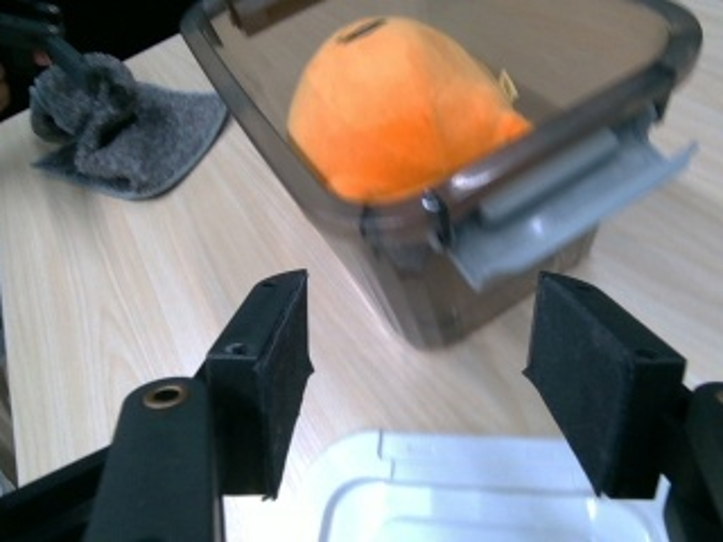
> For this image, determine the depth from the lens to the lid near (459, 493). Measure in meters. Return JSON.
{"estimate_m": 0.218}
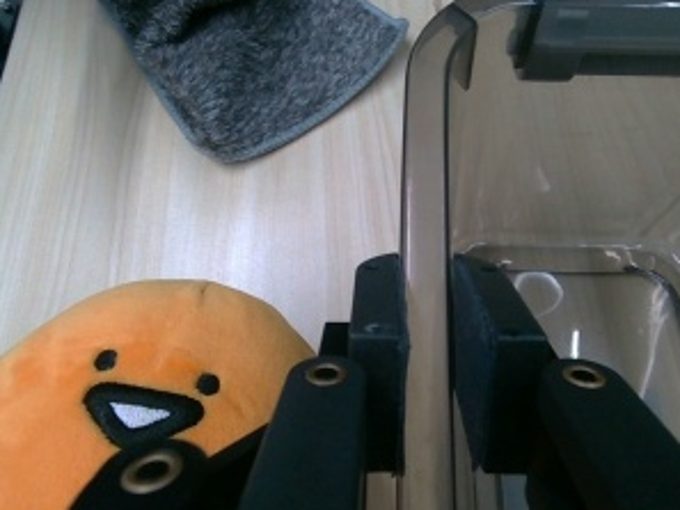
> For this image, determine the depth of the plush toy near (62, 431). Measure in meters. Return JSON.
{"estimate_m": 0.119}
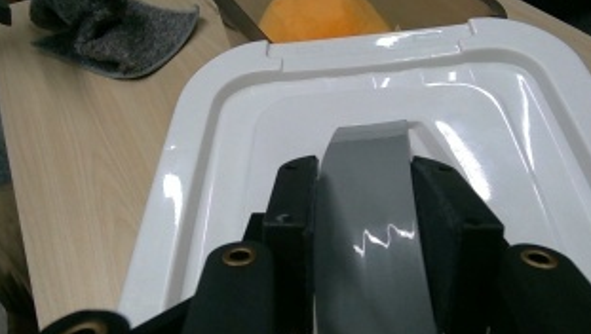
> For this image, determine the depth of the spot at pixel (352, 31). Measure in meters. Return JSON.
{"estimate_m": 0.314}
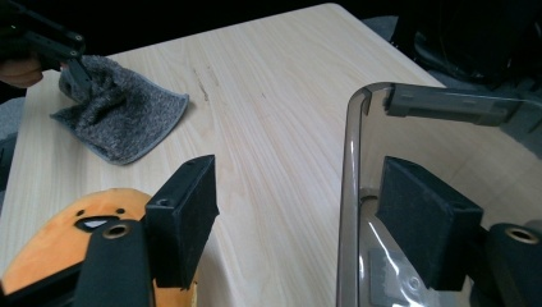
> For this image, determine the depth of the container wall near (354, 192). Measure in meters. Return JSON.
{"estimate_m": 0.163}
